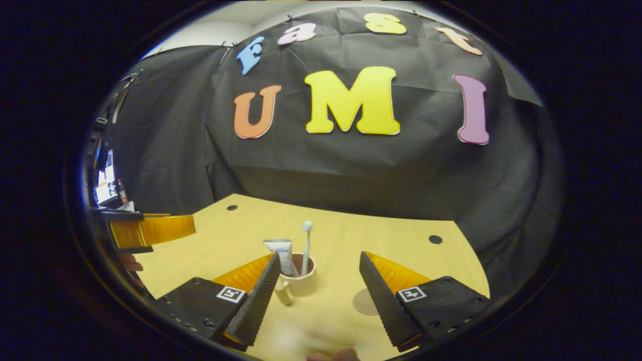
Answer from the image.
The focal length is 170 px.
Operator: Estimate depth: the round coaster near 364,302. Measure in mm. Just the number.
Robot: 233
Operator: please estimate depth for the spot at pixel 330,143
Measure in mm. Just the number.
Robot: 554
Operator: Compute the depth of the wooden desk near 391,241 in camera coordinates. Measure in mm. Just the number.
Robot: 437
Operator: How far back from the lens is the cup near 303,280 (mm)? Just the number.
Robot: 234
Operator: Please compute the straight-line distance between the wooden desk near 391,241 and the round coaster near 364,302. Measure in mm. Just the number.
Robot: 253
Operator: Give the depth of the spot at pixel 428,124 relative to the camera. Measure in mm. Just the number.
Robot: 403
